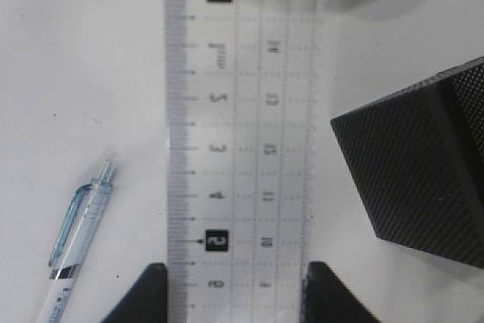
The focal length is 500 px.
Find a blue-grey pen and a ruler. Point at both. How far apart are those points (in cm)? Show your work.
Blue-grey pen: at (88, 204), depth ~ 24.7 cm
Ruler: at (239, 19), depth ~ 10.2 cm
Difference across the image ~ 8.8 cm
Depth difference = 24.7 - 10.2 = 14.5 cm
Total distance = sqrt(difference across the image**2 + depth difference**2) = sqrt(8.8**2 + 14.5**2) = 17.0 cm
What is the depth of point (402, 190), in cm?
21.8
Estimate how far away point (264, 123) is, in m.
0.107
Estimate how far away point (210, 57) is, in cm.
10.3
